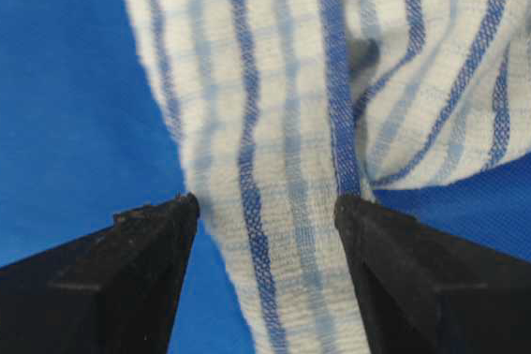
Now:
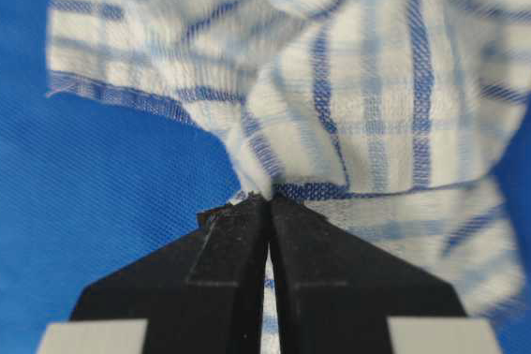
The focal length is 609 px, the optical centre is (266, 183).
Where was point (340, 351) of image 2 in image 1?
on the gripper
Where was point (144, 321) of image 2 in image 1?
on the gripper
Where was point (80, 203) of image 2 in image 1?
[40, 97]
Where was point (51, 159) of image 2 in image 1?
[10, 50]
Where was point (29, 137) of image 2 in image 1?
out of view
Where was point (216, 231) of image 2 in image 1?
on the gripper
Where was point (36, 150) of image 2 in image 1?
out of view
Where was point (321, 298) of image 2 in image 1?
on the gripper
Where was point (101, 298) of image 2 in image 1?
on the gripper
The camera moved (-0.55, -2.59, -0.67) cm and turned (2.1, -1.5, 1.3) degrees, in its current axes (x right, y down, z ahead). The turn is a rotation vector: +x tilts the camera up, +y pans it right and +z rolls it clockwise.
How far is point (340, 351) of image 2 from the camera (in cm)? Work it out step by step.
In image 1: it moves with the camera, so can't triangulate
Depth by eye ~ 7.7 cm
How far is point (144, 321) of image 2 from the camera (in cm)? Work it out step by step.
In image 1: it moves with the camera, so can't triangulate
Depth by eye ~ 7.9 cm
